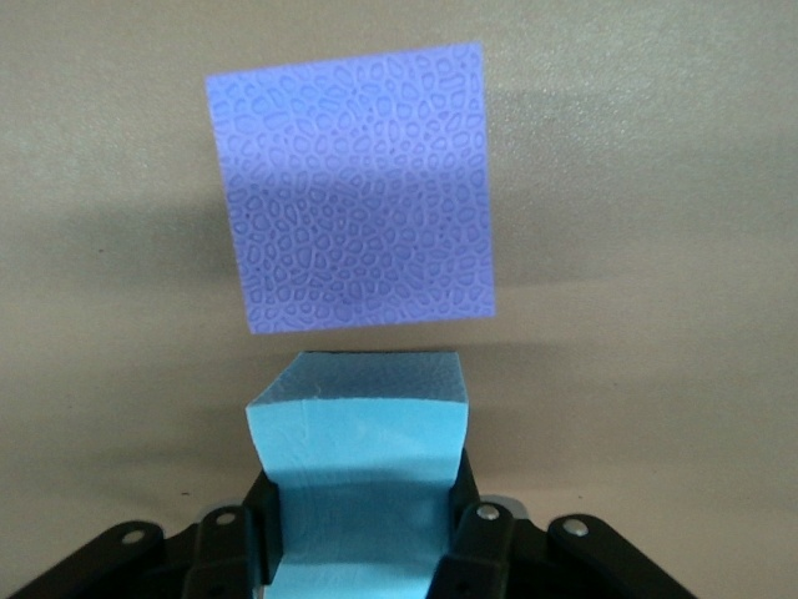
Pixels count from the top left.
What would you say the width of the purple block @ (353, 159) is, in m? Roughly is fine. 0.09 m or so.
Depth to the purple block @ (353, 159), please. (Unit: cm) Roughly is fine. About 16 cm.
